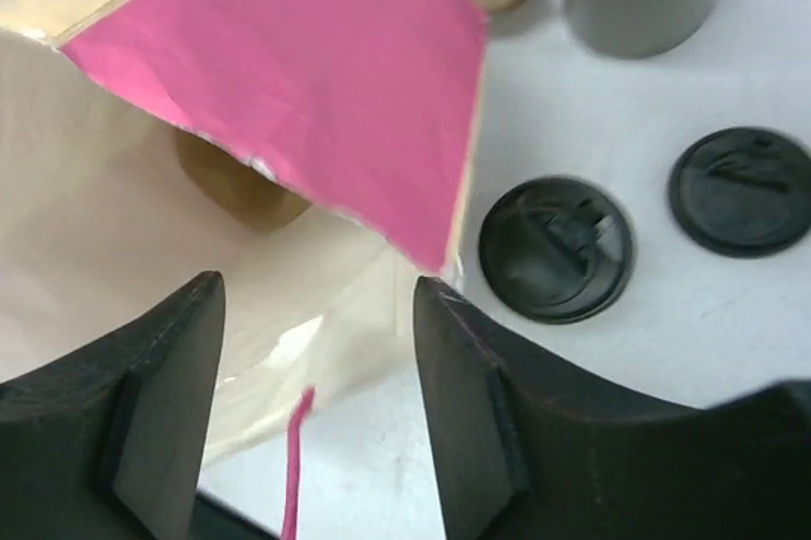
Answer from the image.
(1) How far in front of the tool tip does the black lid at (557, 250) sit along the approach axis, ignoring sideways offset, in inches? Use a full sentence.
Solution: Only counting the approach direction, the black lid at (557, 250) is forward of the fingertip plane by 4.8 inches.
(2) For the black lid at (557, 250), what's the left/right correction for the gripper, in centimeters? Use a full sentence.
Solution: To be in line with the black lid at (557, 250), the fingertips should slide 13.5 centimeters to the right.
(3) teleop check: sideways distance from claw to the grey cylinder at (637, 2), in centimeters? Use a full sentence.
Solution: With respect to the gripper tips, the lateral displacement of the grey cylinder at (637, 2) is 19.9 centimeters to the right.
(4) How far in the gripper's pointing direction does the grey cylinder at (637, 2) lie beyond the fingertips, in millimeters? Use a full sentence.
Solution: The approach-axis offset between the TCP and the grey cylinder at (637, 2) is 261 millimeters.
